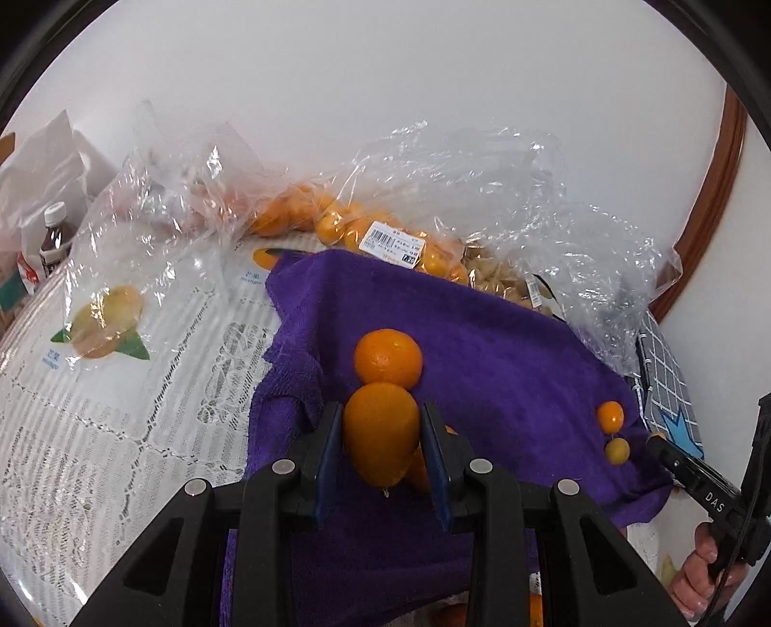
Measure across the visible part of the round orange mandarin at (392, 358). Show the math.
True size ~ 4.1 cm
Opposite edges: (354, 354), (423, 362)
Size in pixels = sqrt((423 - 354)**2 + (362 - 354)**2) = 69 px
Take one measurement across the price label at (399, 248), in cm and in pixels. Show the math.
True size ~ 5.9 cm
Opposite edges: (365, 233), (419, 257)
Size in pixels = sqrt((419 - 365)**2 + (257 - 233)**2) = 59 px
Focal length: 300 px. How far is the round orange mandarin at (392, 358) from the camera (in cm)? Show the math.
Depth = focal length * true size / size in pixels = 300 * 4.1 / 69 = 17.8 cm
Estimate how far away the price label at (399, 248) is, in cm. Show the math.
Depth = focal length * true size / size in pixels = 300 * 5.9 / 59 = 30.0 cm
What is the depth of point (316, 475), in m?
0.073
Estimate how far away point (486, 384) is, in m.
0.216
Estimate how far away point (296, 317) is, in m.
0.154
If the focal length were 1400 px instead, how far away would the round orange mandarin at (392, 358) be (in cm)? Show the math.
Depth = focal length * true size / size in pixels = 1400 * 4.1 / 69 = 83.2 cm
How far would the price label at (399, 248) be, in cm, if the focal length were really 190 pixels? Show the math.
Depth = focal length * true size / size in pixels = 190 * 5.9 / 59 = 19.0 cm
